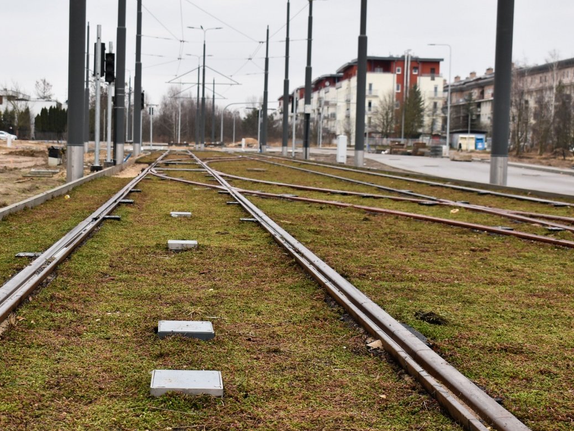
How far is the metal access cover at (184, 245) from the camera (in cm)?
921.9
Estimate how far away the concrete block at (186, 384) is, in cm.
424.2
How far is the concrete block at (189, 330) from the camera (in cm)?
534.0
